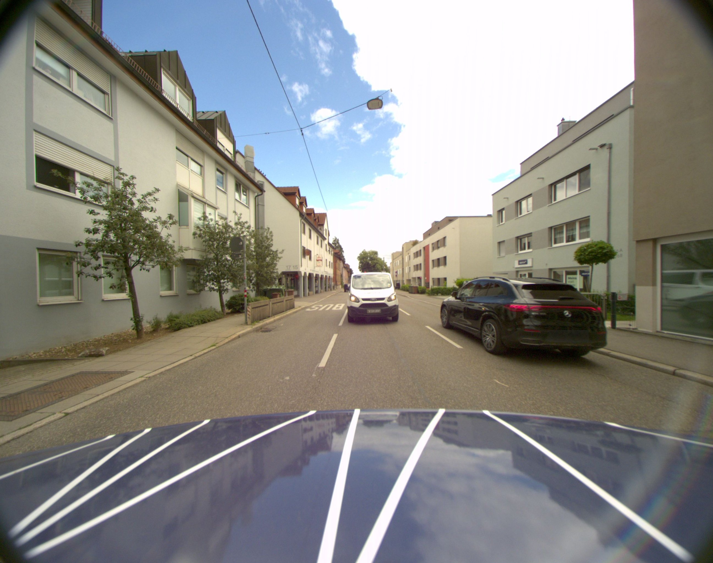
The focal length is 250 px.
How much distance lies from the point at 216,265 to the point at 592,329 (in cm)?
1297

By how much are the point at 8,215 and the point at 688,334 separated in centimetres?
1694

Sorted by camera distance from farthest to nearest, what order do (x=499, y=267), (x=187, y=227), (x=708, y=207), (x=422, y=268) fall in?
(x=422, y=268)
(x=499, y=267)
(x=187, y=227)
(x=708, y=207)

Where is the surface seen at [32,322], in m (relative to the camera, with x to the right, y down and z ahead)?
(-7.75, 0.91, 5.95)

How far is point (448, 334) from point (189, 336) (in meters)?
8.10

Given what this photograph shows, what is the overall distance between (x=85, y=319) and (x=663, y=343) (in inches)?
596

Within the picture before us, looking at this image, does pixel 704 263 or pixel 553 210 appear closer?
pixel 704 263

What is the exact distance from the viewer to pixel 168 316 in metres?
10.1

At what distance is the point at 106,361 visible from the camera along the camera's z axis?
19.3 feet

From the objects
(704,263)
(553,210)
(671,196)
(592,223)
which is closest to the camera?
(671,196)

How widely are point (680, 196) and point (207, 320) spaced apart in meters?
14.3

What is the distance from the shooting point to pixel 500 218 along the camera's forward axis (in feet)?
72.1

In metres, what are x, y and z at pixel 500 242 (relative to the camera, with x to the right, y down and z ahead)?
(12.57, -3.70, 22.03)

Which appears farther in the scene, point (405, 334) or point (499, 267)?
point (499, 267)

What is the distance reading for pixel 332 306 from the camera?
1817 centimetres

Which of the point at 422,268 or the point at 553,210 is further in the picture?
the point at 422,268

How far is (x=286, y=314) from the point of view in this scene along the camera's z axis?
43.9 ft

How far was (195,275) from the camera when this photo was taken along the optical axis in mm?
10743

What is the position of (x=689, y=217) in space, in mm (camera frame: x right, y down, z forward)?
(7803, -1579, 5885)

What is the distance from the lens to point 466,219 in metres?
30.3

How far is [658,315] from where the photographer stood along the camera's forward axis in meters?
6.70

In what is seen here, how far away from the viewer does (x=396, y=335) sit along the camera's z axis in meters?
7.69

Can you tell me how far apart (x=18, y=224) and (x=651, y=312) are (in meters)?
15.9
